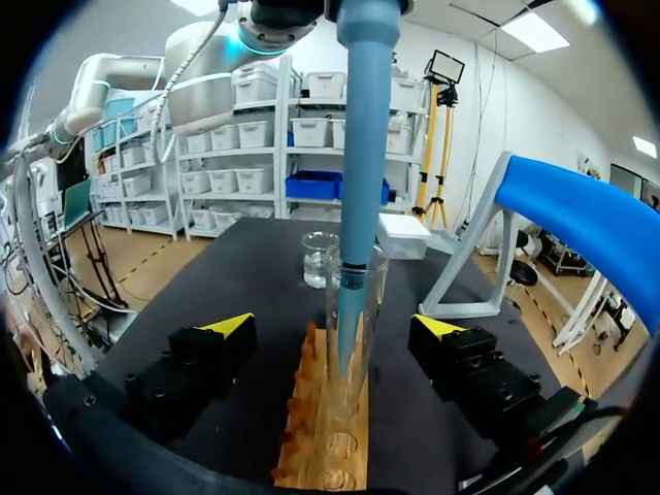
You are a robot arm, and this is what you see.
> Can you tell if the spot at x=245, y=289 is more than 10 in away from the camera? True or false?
True.
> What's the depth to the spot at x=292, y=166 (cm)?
That's 204.9 cm.
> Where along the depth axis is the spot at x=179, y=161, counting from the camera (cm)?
I'd say 173.2 cm.
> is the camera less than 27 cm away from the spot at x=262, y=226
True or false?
False.
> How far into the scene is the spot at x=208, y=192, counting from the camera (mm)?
The camera is 1891 mm from the spot at x=208, y=192.
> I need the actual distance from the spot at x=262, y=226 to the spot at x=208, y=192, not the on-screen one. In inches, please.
They're about 67.1 in apart.
